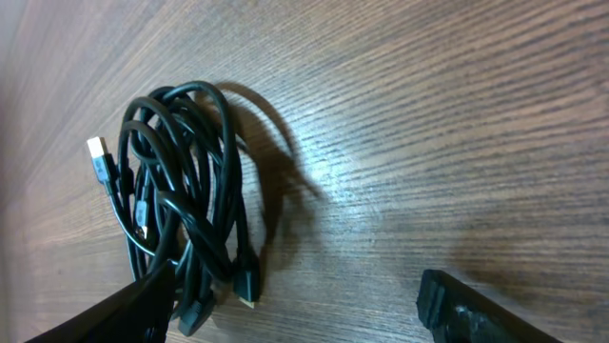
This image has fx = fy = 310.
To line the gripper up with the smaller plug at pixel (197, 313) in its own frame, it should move 6 cm to the left and 7 cm down.
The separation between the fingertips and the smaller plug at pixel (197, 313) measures 10 cm.
